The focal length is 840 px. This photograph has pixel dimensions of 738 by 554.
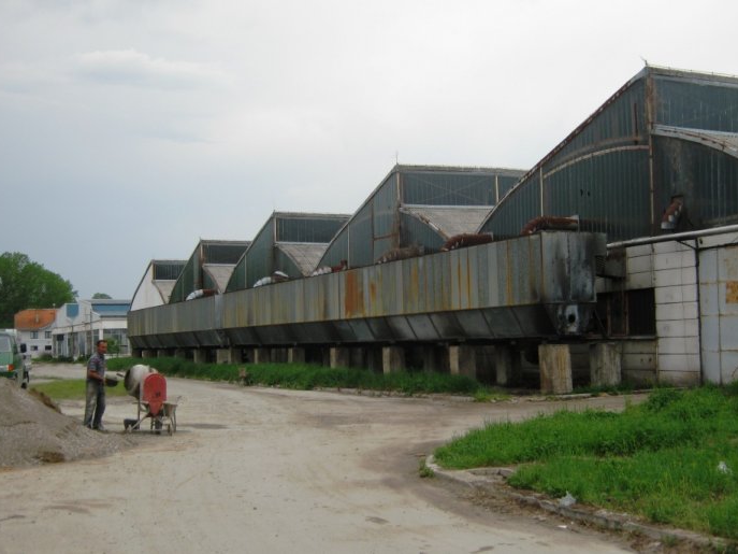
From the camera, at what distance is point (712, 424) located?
1179 cm

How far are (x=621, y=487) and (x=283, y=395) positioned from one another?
20.6 metres

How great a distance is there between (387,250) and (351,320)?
3734 millimetres

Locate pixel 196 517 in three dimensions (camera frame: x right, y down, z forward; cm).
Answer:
(-178, 247, 869)

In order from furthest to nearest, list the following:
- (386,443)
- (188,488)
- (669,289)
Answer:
(669,289) → (386,443) → (188,488)

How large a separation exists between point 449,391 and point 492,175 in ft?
45.9

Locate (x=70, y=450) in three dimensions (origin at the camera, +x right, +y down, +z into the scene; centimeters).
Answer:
(-469, 272, 1332)

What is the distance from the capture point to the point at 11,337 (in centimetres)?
2481

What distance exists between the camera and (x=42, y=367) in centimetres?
7860

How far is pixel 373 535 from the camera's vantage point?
7.88m

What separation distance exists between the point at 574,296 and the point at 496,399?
3.39m

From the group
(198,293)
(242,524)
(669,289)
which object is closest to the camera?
(242,524)

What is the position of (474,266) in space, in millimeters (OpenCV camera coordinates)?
(3064, -313, 24482)

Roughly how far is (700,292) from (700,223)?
1.70 meters

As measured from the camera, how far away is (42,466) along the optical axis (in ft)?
40.9

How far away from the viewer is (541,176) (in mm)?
26223

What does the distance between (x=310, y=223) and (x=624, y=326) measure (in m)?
26.0

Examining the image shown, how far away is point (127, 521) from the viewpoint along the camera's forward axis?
28.1 ft

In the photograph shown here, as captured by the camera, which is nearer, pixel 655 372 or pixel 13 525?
pixel 13 525

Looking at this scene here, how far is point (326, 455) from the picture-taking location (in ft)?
44.0

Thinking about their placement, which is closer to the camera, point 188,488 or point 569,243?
point 188,488

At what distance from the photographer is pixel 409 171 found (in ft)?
111

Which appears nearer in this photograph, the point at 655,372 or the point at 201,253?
the point at 655,372
